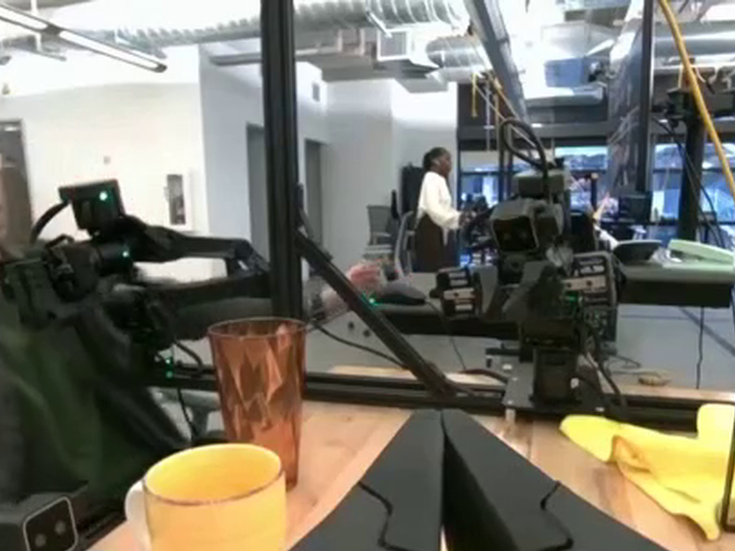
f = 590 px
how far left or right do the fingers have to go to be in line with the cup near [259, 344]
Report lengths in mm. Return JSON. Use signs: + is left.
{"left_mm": 127}
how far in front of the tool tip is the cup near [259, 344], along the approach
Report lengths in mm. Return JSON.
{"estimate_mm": 388}
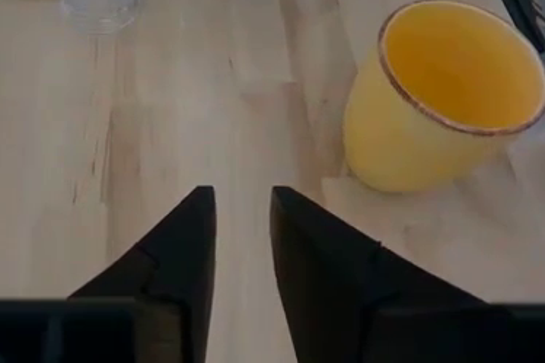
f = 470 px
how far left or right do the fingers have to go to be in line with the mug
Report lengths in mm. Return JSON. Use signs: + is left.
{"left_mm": -141}
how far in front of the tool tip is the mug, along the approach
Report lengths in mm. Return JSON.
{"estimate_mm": 184}
